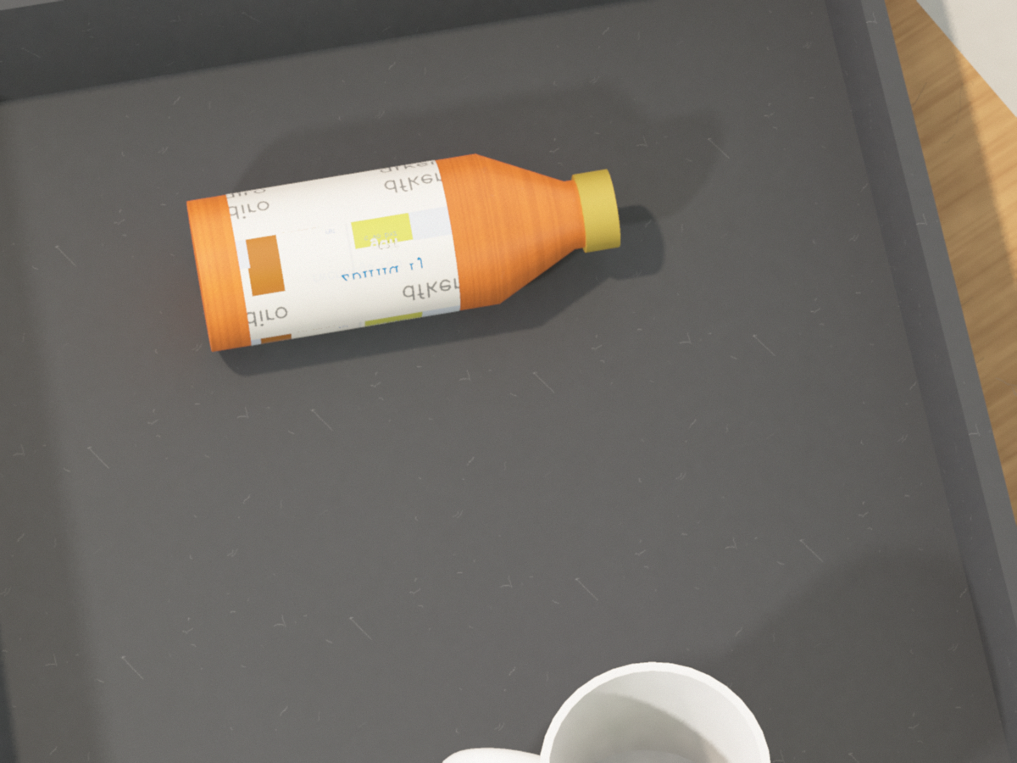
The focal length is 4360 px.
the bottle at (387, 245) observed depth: 162 cm.
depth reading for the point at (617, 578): 163 cm.
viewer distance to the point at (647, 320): 167 cm.
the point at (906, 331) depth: 167 cm.
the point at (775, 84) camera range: 171 cm.
